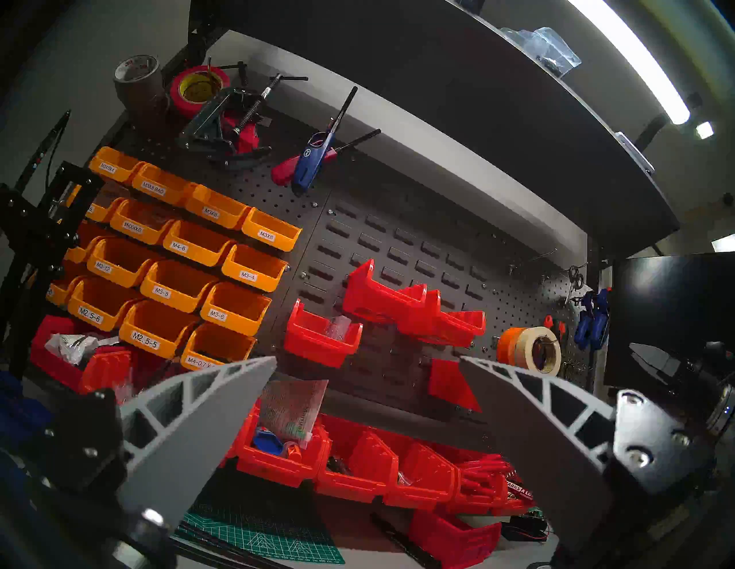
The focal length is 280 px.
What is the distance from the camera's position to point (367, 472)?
39.9cm

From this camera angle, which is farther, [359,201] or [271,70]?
[271,70]

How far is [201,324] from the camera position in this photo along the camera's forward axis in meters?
0.428

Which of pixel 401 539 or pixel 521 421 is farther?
pixel 401 539

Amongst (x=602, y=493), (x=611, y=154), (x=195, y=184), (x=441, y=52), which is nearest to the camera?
(x=602, y=493)

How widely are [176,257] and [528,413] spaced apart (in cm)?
54.2

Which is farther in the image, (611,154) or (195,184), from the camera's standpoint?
(611,154)

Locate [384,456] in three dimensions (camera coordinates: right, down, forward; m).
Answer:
(0.026, 0.246, 0.383)

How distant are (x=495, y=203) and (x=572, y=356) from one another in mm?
544

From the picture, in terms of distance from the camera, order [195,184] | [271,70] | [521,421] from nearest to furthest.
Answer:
[521,421] < [195,184] < [271,70]

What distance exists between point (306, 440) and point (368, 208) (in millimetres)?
475

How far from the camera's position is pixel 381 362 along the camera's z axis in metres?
0.571

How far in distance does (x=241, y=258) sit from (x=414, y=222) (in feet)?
1.293

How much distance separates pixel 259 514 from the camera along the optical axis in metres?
0.356

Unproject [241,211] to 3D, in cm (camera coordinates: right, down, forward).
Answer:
(-21.2, -12.6, 45.8)

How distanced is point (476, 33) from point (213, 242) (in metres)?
0.643

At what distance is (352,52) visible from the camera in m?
0.589

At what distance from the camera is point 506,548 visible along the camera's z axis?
1.398ft

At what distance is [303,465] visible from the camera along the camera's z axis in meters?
0.323

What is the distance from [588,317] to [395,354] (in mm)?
597

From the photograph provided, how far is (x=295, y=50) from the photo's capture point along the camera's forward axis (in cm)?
61.6

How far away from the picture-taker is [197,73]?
443 millimetres

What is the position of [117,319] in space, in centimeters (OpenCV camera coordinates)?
(-37.3, 5.1, 36.2)
